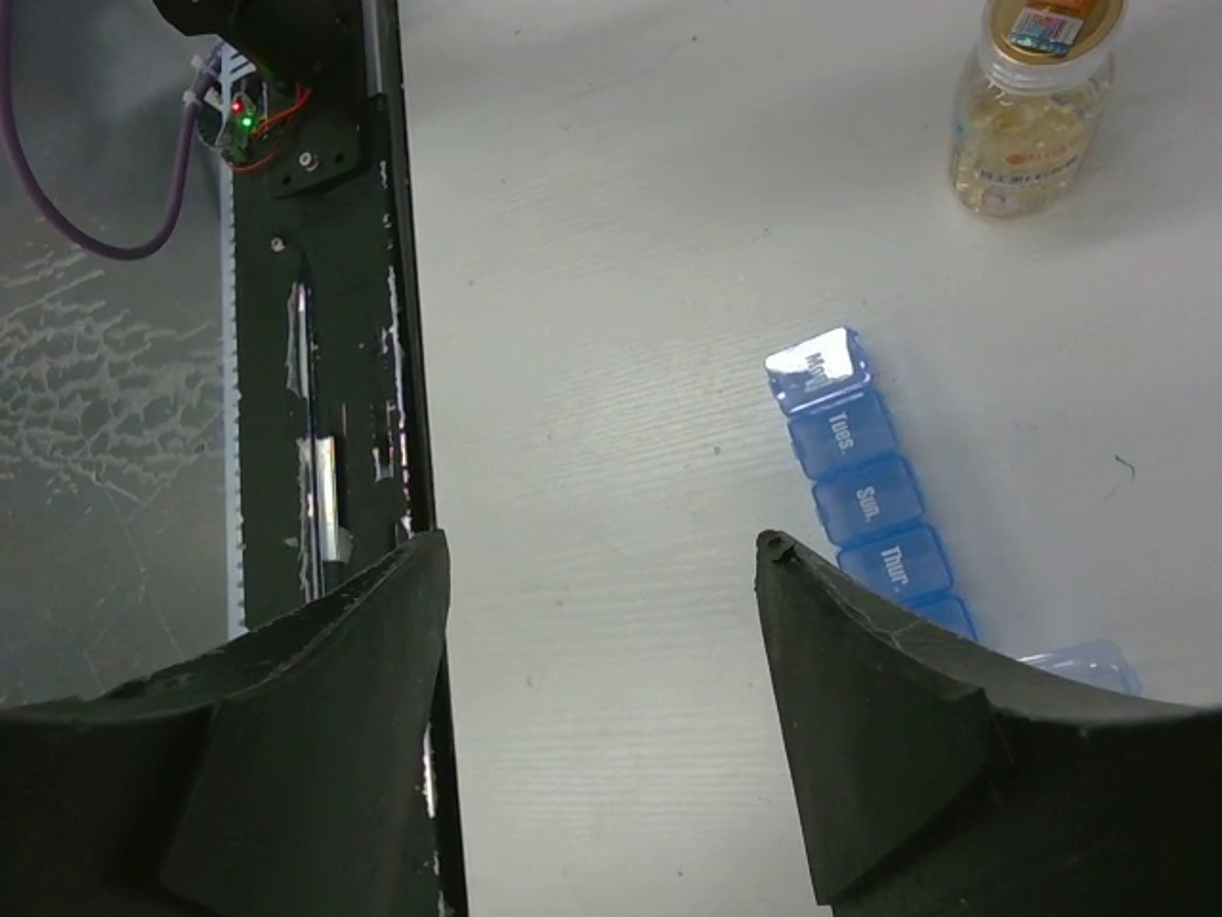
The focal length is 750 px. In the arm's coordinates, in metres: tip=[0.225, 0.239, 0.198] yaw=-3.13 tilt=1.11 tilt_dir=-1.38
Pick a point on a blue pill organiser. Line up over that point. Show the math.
Blue pill organiser: pixel (821, 381)
Going straight down, the gripper lands at: (749, 577)
Error right in the picture ≈ 0.037 m
Error up in the picture ≈ 0.079 m
Picture right, in the arm's axes = (cos(yaw), sin(yaw)) = (cos(-3.13), sin(-3.13)) = (-1.000, -0.012)
Picture up, in the arm's axes = (-sin(yaw), cos(yaw)) = (0.012, -1.000)
Move = error right × picture right + error up × picture up = 0.037 × (-1.000, -0.012) + 0.079 × (0.012, -1.000) = (-0.036, -0.079) m
Target = tip + move = (0.225, 0.239) + (-0.036, -0.079) = (0.189, 0.160) m
Distance to move = √((-0.036)² + (-0.079)²) = 0.087 m
Lined up before the move (within 0.02 m)? 0.087 ≥ 0.02, so no
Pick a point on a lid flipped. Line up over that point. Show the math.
Lid flipped: pixel (1037, 33)
Going straight down, the gripper lands at: (749, 577)
Error right in the picture ≈ 0.111 m
Error up in the picture ≈ 0.161 m
Picture right, in the arm's axes = (cos(yaw), sin(yaw)) = (cos(-3.13), sin(-3.13)) = (-1.000, -0.012)
Picture up, in the arm's axes = (-sin(yaw), cos(yaw)) = (0.012, -1.000)
Move = error right × picture right + error up × picture up = 0.111 × (-1.000, -0.012) + 0.161 × (0.012, -1.000) = (-0.109, -0.162) m
Target = tip + move = (0.225, 0.239) + (-0.109, -0.162) = (0.116, 0.077) m
Distance to move = √((-0.109)² + (-0.162)²) = 0.195 m
Lined up before the move (within 0.02 m)? 0.195 ≥ 0.02, so no
